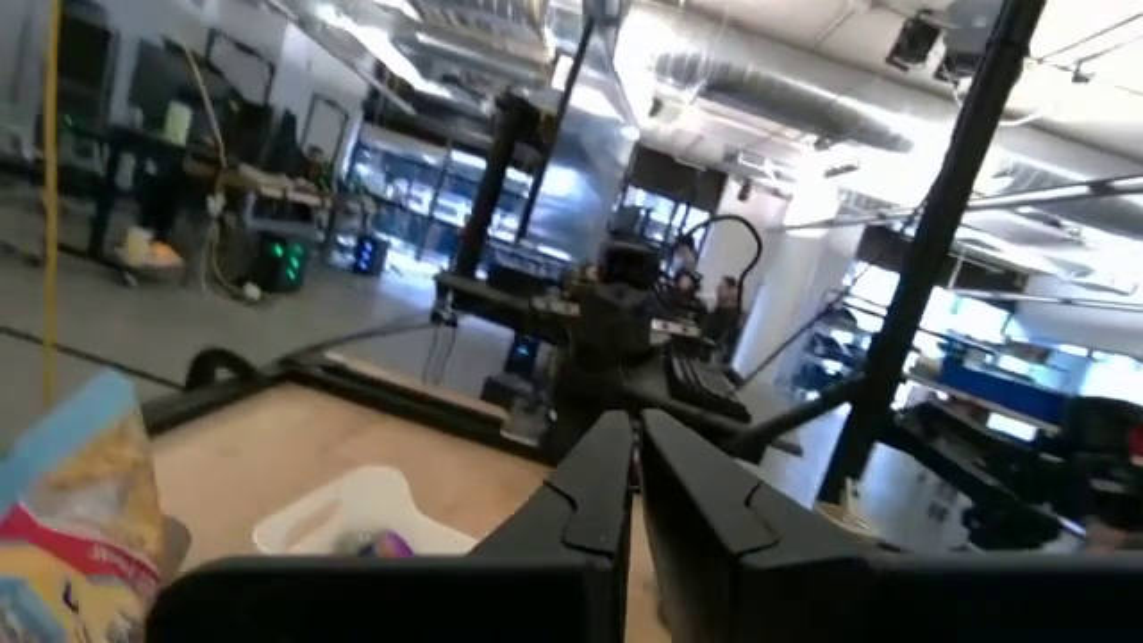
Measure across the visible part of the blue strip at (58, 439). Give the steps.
True size ≈ 1.8 cm
Edges: (43, 420), (71, 455)
Apparent size = √((71 - 43)² + (455 - 420)²) = 45 px
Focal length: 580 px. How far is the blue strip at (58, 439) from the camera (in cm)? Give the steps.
Depth = focal length × true size / apparent size = 580 × 1.8 / 45 = 23.2 cm
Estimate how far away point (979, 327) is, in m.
4.977
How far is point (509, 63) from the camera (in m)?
5.165
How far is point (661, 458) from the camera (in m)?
0.087
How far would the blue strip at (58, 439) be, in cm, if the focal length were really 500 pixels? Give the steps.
Depth = focal length × true size / apparent size = 500 × 1.8 / 45 = 20.0 cm
